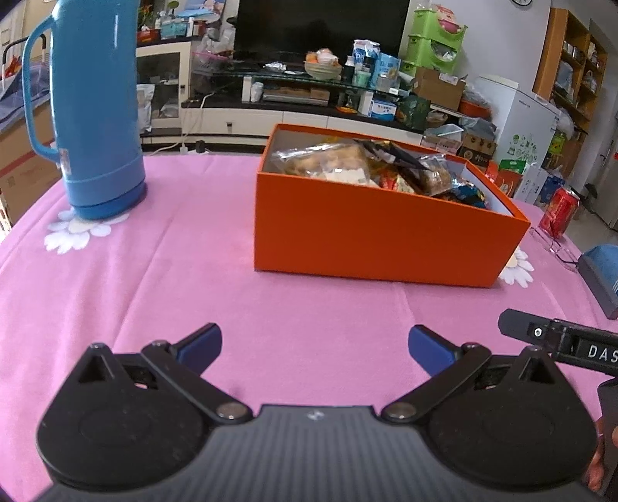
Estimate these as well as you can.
Which is the more faraway one, pixel (417, 62) or pixel (404, 146)?
Pixel (417, 62), I'd say.
Where along the depth axis is pixel (400, 150), counting from the camera, in mm? Roughly is fine.
Around 287 mm.
Tell me the distance from the viewpoint to pixel (370, 339). Give it in mm. Roughly is fine.
Its depth is about 240 mm.
pixel (549, 146) vs pixel (426, 282), which is further away
pixel (549, 146)
How far away from the viewer does pixel (263, 66) sit, in mm? Roughly is fine.
Somewhere near 1422 mm.
